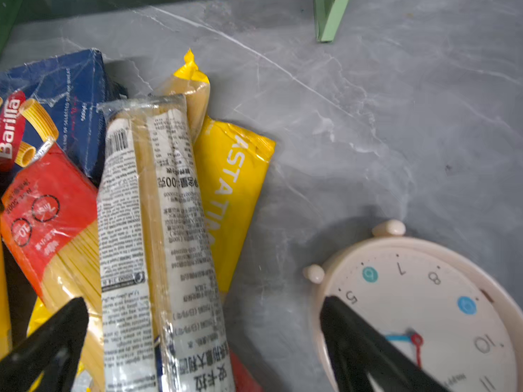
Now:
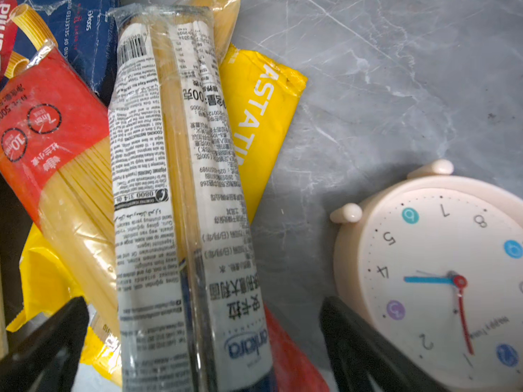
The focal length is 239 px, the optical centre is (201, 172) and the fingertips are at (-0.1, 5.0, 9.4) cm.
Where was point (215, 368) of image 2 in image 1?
out of view
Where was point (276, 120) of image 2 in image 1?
[248, 186]
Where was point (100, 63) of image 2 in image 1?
[93, 150]
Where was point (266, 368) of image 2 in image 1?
out of view
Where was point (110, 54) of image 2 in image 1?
[101, 141]
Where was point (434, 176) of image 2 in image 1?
[389, 237]
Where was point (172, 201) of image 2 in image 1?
[148, 283]
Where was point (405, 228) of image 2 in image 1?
[365, 287]
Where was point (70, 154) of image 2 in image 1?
[67, 237]
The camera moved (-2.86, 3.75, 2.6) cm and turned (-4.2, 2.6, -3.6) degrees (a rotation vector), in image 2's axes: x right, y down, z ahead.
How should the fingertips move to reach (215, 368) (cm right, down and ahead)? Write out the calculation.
Match in image 1: out of view, so can't triangulate
Depth ~ 10.6 cm
Right of the camera ~ 0.6 cm
Down from the camera ~ 8.2 cm
Offset = (right, down, depth) - fingertips = (0.6, 8.2, 10.6) - (-0.1, 5.0, 9.4) = (0.7, 3.2, 1.2) cm
Between the fingers? no
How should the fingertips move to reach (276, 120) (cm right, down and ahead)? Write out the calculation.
Match in image 1: (248, 186)
Lens distortion: small, but non-square pixels can throw off triangulation
Depth ~ 19.4 cm
Right of the camera ~ 6.1 cm
Down from the camera ~ -3.9 cm
Offset = (right, down, depth) - fingertips = (6.1, -3.9, 19.4) - (-0.1, 5.0, 9.4) = (6.2, -8.9, 10.0) cm
Between the fingers? no
